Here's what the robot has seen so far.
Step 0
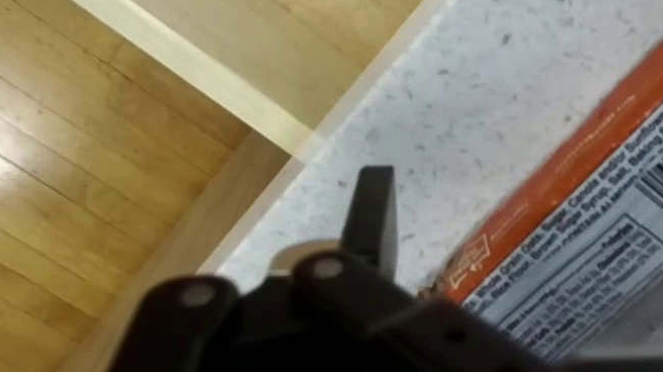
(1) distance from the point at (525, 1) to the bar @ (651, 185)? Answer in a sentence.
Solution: Measured in 3D, the distance from the point at (525, 1) to the bar @ (651, 185) is 2.1 inches.
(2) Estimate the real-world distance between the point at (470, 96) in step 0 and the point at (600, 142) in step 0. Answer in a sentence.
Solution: The estimated distance from the point at (600, 142) in step 0 to the point at (470, 96) in step 0 is 1.4 inches.
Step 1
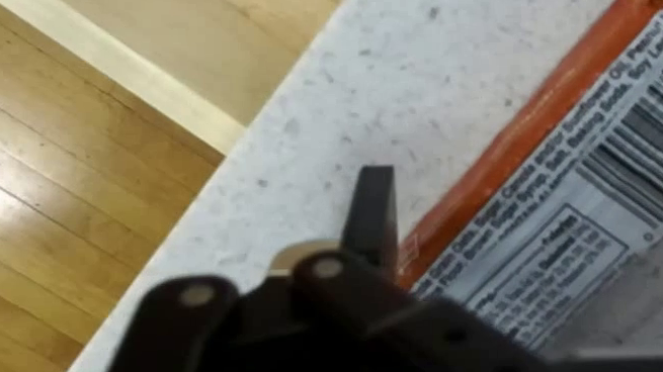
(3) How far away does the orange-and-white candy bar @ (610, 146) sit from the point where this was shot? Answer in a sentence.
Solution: The camera depth at the orange-and-white candy bar @ (610, 146) is 5.7 inches.
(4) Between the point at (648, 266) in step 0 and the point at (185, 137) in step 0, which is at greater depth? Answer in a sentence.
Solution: Ranking the point at (648, 266) in step 0 and the point at (185, 137) in step 0 by depth, the farther comes out as the point at (185, 137) in step 0.
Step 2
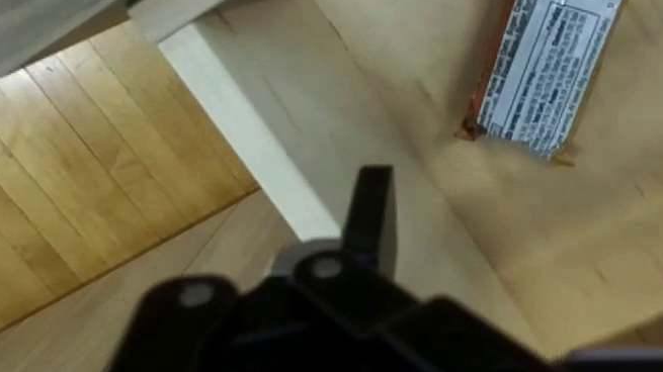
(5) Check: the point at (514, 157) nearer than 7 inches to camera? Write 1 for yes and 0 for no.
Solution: 0
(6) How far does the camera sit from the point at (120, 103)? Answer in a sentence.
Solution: In camera coordinates, the point at (120, 103) has a depth of 48.0 inches.
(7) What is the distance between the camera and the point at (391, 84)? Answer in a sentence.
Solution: In camera coordinates, the point at (391, 84) has a depth of 11.6 inches.
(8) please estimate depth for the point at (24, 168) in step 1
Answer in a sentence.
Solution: The range from the camera to the point at (24, 168) in step 1 is 50.2 inches.
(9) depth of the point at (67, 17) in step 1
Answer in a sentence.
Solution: The distance between the lens and the point at (67, 17) in step 1 is 9.4 inches.
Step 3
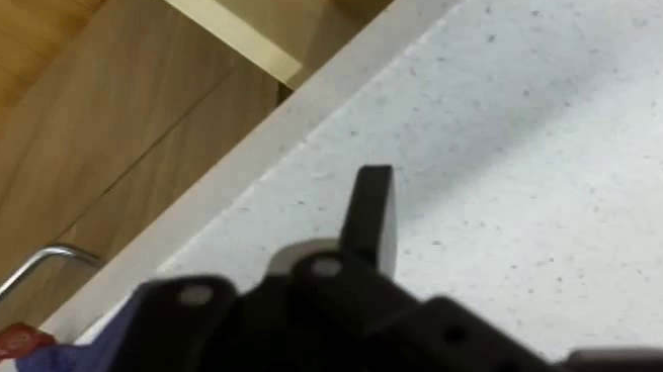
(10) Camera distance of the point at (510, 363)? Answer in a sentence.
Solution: The point at (510, 363) has a depth from the camera of 3.5 inches.
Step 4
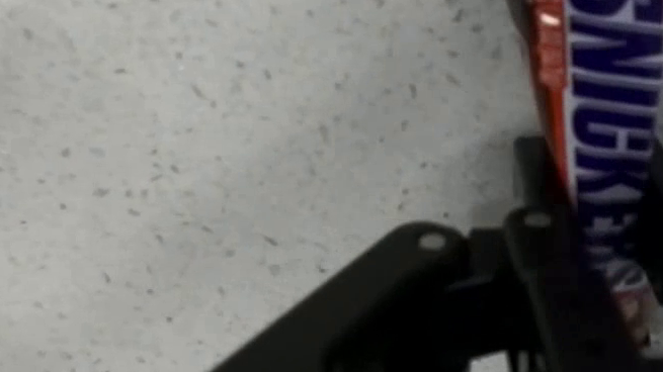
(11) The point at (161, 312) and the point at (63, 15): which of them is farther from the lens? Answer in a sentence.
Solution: Comparing the point at (63, 15) and the point at (161, 312), the more distant object is the point at (161, 312).
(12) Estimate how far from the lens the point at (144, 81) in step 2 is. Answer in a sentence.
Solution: The photo places the point at (144, 81) in step 2 at a depth of 46.9 inches.
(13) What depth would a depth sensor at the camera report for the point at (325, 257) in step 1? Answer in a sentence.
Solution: The distance from the camera to the point at (325, 257) in step 1 is 4.7 inches.
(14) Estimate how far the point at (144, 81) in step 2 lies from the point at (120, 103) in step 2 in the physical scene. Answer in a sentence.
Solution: distance from the point at (120, 103) in step 2 to the point at (144, 81) in step 2 is roughly 2.3 inches
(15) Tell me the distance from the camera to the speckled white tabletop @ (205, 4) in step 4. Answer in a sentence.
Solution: The speckled white tabletop @ (205, 4) in step 4 appears at a camera distance of 6.6 inches.
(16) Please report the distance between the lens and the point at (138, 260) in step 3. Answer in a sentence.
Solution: The distance between the camera and the point at (138, 260) in step 3 comes out to 12.5 inches.
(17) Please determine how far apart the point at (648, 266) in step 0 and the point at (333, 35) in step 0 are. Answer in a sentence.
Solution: distance from the point at (648, 266) in step 0 to the point at (333, 35) in step 0 is roughly 8.0 inches
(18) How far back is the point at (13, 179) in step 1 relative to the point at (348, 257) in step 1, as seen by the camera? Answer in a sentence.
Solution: The point at (13, 179) in step 1 is farther from the camera than the point at (348, 257) in step 1 by 45.9 inches.
